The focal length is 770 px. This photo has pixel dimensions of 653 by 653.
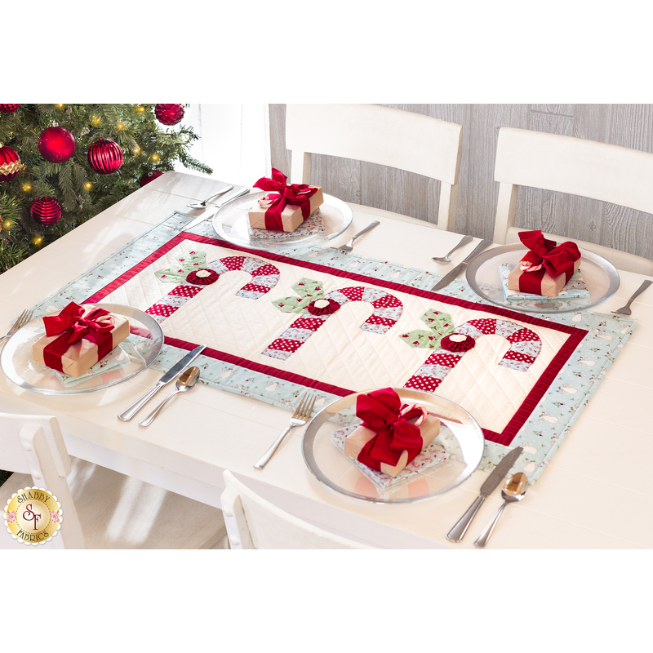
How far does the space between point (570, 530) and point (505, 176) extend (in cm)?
108

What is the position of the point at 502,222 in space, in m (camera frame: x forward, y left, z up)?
(1.89, -0.43, 0.26)

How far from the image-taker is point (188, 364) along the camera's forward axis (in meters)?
1.35

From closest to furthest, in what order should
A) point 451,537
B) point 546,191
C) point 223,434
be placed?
point 451,537 → point 223,434 → point 546,191

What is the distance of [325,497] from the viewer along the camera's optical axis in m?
1.09

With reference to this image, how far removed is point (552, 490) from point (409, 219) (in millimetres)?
1211

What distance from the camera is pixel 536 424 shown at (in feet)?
3.93

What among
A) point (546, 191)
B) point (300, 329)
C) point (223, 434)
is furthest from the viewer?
point (546, 191)

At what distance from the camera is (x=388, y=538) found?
41.1 inches

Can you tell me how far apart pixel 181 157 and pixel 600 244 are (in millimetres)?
1369

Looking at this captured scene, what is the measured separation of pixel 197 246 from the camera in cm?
172

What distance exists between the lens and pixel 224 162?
10.6ft

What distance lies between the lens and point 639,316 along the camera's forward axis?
4.71ft

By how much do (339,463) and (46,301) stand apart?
2.47ft

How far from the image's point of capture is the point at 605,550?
100cm

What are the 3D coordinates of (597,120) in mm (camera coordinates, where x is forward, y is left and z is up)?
(2271, -801, 610)

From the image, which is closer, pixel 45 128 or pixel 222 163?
pixel 45 128

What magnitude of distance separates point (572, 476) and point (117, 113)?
5.21 ft

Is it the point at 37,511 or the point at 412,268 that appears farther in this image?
the point at 412,268

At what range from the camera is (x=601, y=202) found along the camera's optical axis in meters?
2.42

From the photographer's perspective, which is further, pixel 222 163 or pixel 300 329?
pixel 222 163

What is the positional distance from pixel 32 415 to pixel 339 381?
1.62 ft

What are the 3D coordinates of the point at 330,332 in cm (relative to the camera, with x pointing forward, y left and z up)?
(143, -1, -1)
